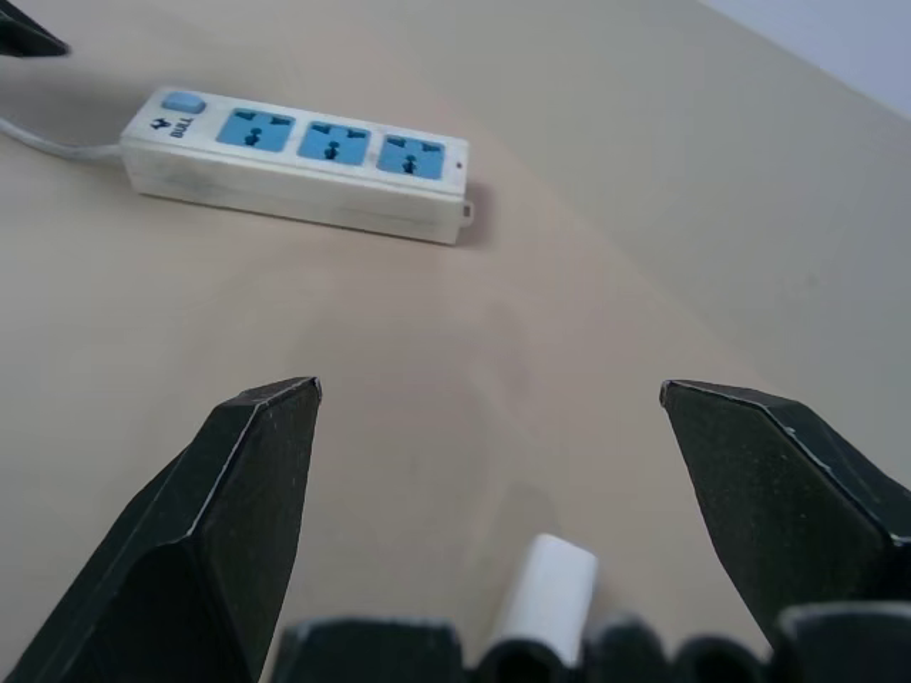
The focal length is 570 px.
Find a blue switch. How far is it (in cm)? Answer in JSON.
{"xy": [188, 103], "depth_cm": 29.6}
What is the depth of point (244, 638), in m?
0.065
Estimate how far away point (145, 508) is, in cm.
6.1
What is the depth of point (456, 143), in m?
0.325
